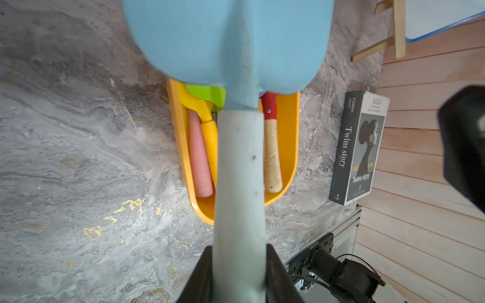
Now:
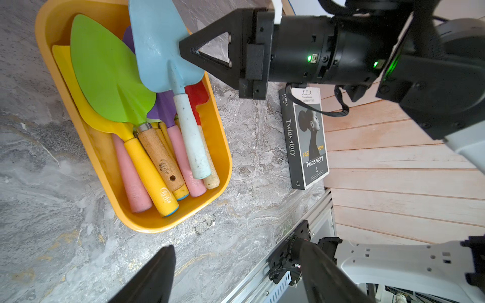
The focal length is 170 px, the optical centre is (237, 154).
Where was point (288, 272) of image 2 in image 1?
[302, 279]
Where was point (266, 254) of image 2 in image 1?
[289, 257]
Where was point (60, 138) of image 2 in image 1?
[142, 103]
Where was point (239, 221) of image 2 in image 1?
[275, 221]
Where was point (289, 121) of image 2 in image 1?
[349, 130]
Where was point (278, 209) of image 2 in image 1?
[311, 217]
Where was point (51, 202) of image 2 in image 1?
[124, 167]
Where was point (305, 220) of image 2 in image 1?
[331, 233]
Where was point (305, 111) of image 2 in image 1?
[369, 122]
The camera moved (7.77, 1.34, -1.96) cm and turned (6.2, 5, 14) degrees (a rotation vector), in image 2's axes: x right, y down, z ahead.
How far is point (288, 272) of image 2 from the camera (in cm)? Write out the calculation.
Same point in image 1: (302, 279)
Lens distortion: small, but non-square pixels can throw off triangulation
Depth by eye ≈ 47.2 cm
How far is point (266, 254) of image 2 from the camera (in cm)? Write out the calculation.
Same point in image 1: (289, 257)
Lens distortion: small, but non-square pixels can throw off triangulation
Depth by eye ≈ 41.6 cm
